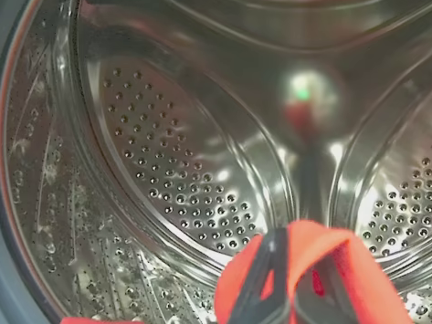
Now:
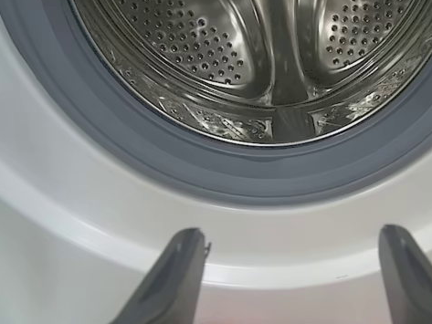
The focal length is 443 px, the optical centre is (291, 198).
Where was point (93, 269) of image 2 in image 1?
out of view
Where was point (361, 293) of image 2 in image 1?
out of view
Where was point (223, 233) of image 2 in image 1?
out of view
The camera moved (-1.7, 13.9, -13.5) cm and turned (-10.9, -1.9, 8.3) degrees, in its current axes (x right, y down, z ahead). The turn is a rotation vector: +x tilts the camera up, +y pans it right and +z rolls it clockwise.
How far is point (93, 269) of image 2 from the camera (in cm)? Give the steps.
Match in image 1: out of view, so can't triangulate
Depth ≈ 36.4 cm
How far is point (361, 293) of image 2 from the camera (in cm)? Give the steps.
Match in image 1: out of view, so can't triangulate
Depth ≈ 41.1 cm
